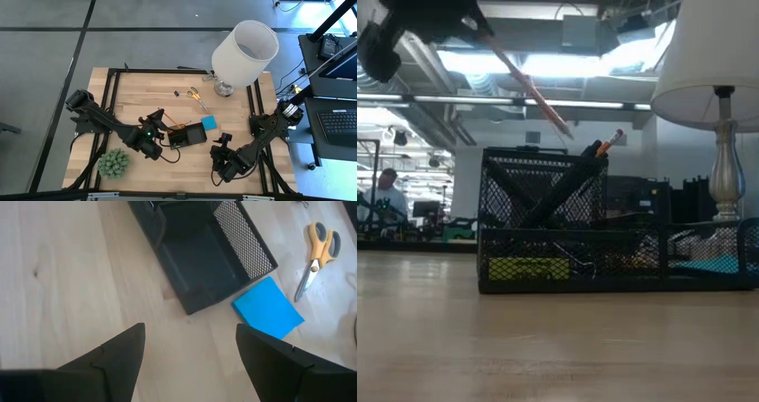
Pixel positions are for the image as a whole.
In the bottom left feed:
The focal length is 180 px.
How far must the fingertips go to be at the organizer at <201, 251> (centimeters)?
~15.1 cm
